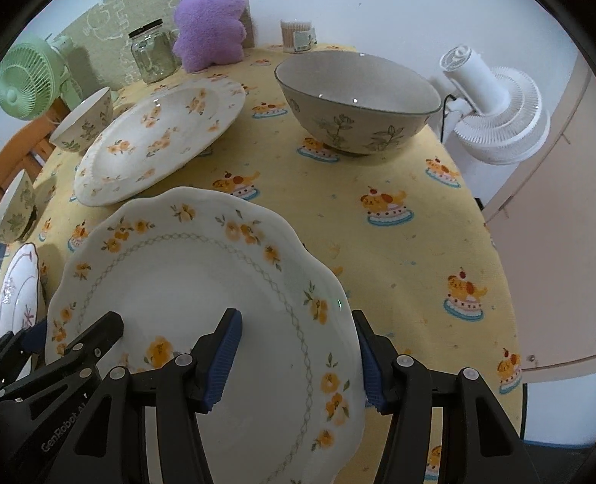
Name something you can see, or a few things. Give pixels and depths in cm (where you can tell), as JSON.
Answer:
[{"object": "larger flowered plate", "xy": [157, 134], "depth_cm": 21.7}, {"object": "toothpick holder", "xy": [297, 35]}, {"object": "white fan", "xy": [497, 116]}]

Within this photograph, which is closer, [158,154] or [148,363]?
[148,363]

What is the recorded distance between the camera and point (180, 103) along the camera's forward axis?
9.01 inches

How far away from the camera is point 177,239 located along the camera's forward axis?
5.20 inches

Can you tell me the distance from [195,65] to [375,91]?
1.121ft

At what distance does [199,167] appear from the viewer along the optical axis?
0.188m

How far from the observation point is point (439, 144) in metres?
0.204

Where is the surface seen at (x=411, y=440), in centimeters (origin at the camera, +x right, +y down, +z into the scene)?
(3.0, 5.0, 3.8)

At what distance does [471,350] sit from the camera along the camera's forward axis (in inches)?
4.40

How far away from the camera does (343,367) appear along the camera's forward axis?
0.083m

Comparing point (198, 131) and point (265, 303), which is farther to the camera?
point (198, 131)

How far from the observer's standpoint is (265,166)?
0.184 m

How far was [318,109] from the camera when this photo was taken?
12.5cm

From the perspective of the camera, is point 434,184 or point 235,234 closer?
point 235,234

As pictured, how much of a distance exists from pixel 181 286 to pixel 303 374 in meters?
0.085

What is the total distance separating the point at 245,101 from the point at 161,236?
19.7cm

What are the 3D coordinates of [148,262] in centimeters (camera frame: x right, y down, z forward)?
(-9.7, 1.2, 12.9)

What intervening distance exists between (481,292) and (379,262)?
86mm
